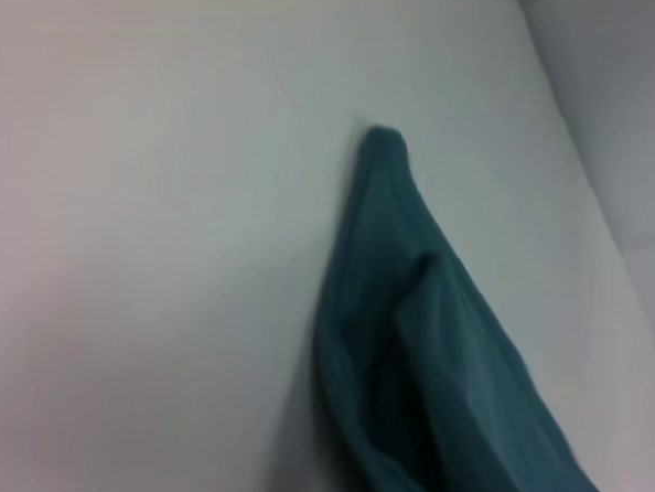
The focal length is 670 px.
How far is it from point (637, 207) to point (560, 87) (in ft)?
0.691

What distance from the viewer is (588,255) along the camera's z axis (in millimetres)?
732

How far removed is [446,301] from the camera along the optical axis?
0.317 m

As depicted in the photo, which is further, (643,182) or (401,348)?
(643,182)

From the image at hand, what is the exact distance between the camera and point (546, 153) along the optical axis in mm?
706

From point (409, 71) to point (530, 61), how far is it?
0.455 m

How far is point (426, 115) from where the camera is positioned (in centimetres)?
40.7

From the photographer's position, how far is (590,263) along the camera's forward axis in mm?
729

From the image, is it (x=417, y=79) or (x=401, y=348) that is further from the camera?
(x=417, y=79)

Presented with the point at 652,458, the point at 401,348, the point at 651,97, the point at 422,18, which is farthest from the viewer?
the point at 651,97

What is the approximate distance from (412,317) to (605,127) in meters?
0.722

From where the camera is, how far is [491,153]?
0.511 meters

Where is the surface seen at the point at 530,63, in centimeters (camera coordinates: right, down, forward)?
(24.0, -21.5, 79.9)

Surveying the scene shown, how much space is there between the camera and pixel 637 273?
1.004 metres

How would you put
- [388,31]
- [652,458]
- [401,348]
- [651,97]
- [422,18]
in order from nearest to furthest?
1. [401,348]
2. [388,31]
3. [422,18]
4. [652,458]
5. [651,97]

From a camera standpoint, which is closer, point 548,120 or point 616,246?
point 548,120

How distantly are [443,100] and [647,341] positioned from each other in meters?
0.621

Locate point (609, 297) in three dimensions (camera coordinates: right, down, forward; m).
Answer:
(0.319, 0.058, 0.769)

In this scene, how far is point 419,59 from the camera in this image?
43.1cm

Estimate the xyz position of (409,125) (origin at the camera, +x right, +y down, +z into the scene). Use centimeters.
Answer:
(4.6, -6.7, 37.5)

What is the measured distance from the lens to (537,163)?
0.650 m

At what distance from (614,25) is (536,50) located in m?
0.094

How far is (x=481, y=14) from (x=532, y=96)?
0.140 m
